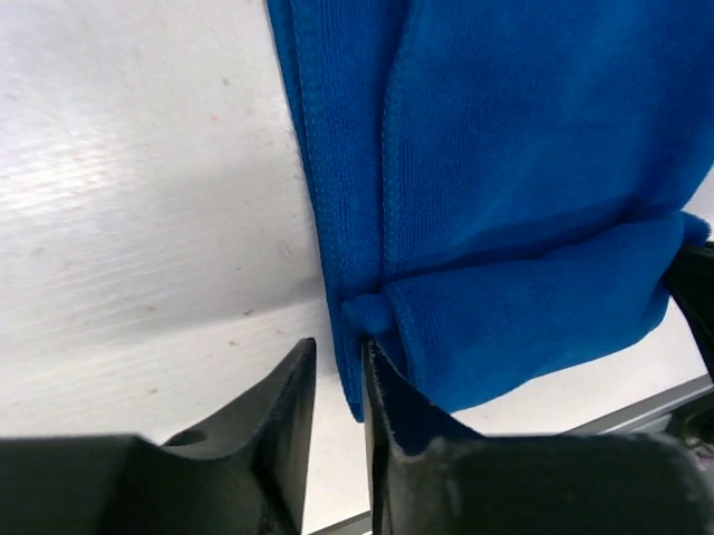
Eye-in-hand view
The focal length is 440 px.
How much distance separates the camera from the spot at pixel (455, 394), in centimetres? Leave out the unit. 15.9
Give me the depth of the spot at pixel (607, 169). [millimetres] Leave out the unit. 165
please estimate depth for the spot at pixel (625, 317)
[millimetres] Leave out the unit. 180
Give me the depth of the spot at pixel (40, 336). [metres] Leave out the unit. 0.139
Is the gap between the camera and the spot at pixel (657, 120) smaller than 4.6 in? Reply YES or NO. NO
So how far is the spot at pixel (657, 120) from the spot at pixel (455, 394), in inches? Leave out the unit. 5.0
